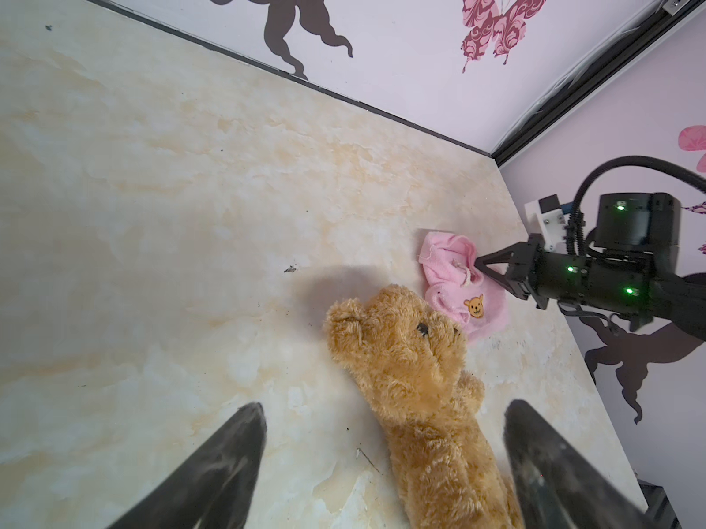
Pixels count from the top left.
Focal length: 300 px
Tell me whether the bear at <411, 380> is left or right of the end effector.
Going by the photo, right.

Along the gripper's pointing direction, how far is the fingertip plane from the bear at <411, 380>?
The bear at <411, 380>: 11.3cm.

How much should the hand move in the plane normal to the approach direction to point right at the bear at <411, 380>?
Go 2.7cm to the right and 11.2cm down.

